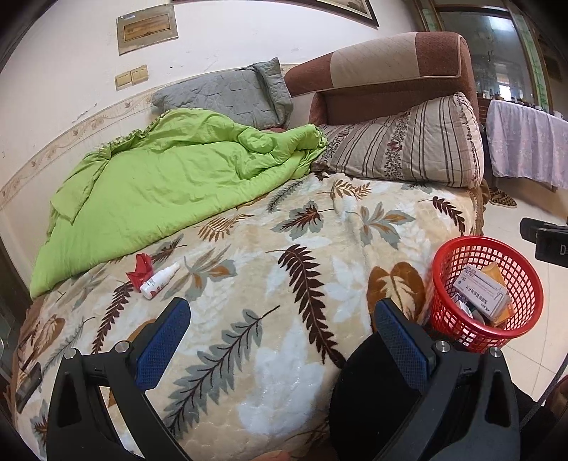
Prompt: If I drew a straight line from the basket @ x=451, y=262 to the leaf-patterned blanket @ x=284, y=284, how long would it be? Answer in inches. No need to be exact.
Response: Approximately 11 inches.

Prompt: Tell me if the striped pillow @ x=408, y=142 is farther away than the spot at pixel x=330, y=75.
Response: nope

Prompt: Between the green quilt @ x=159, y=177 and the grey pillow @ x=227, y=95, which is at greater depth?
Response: That would be the grey pillow.

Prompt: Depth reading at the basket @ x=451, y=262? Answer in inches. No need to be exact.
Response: That's 11 inches.

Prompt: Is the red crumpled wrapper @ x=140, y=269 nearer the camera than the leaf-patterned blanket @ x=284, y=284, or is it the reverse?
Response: I'd say the leaf-patterned blanket.

